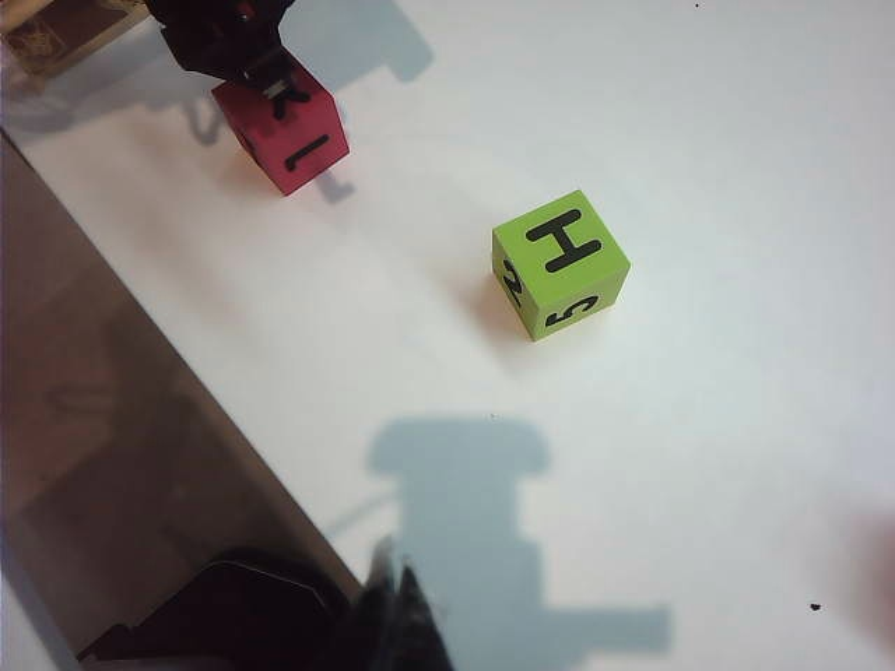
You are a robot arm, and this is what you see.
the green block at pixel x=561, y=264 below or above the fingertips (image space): Above
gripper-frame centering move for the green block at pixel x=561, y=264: Right: 5.7 cm / down: 5.4 cm
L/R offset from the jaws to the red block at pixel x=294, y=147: Left: 8.9 cm
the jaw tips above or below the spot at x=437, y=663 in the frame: Above
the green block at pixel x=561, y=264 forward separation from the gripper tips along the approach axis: 22.5 cm
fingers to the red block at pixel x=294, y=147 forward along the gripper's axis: 30.2 cm
